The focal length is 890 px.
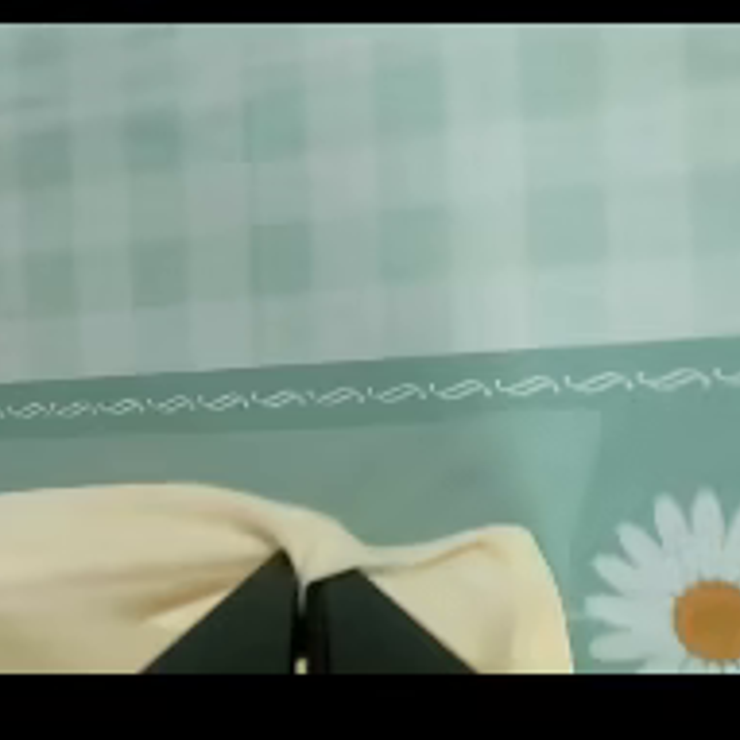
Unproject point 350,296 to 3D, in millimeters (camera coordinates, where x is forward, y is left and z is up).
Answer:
(502, 11, 41)

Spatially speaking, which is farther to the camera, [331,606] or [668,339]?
[668,339]

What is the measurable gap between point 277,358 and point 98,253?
0.449 ft

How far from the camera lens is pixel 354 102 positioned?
19.89 inches

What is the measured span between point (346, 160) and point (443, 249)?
0.077 meters

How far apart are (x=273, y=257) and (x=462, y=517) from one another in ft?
0.599

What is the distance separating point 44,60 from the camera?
1.834 ft

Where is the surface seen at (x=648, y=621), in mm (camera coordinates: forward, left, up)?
(452, -138, -125)

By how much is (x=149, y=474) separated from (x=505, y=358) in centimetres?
22.4

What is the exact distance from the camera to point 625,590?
455mm

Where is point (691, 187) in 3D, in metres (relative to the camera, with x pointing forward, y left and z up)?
(0.457, -0.157, 0.089)

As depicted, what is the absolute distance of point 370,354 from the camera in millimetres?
498

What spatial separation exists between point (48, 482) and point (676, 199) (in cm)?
39.9

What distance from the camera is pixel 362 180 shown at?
50.2 centimetres

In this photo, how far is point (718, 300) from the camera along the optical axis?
45.1 centimetres

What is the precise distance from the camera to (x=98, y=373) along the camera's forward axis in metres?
0.544

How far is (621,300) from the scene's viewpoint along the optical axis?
46.3 centimetres

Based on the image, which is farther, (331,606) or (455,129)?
(455,129)

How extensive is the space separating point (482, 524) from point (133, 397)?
0.223 meters

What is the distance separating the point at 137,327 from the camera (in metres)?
0.538

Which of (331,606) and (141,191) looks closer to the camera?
(331,606)
